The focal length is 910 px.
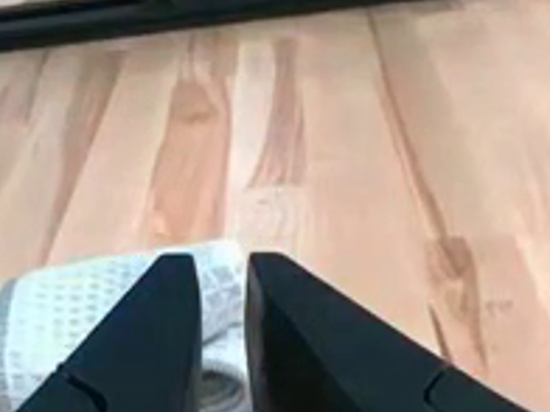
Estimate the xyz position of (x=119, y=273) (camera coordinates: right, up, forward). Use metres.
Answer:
(-0.061, -0.026, 0.353)

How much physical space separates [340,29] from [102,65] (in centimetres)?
18.5

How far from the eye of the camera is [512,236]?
0.424 m

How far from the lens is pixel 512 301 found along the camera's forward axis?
38.3 cm

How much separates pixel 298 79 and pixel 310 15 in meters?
0.134

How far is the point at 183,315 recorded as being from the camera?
0.087 m

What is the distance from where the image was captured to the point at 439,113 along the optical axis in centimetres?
54.5

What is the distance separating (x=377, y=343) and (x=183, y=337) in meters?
0.017

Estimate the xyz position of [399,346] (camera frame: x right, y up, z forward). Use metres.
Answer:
(0.010, -0.012, 0.082)

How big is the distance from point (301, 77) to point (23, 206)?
0.711 feet

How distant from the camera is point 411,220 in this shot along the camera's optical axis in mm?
445

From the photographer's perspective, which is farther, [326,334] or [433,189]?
[433,189]

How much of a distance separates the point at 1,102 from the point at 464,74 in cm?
32.4

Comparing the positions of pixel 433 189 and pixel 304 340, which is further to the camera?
pixel 433 189

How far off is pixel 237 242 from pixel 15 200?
0.143 metres

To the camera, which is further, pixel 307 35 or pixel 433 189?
pixel 307 35

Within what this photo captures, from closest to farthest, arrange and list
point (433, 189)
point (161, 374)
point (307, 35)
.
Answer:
point (161, 374), point (433, 189), point (307, 35)

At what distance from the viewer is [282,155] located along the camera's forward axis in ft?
1.705

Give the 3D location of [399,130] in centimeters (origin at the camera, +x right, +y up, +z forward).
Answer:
(6.9, 4.4, 53.2)

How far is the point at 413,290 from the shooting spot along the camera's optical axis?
397mm

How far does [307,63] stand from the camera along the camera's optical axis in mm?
646

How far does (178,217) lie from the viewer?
47.0cm

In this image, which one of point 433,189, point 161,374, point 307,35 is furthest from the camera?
point 307,35
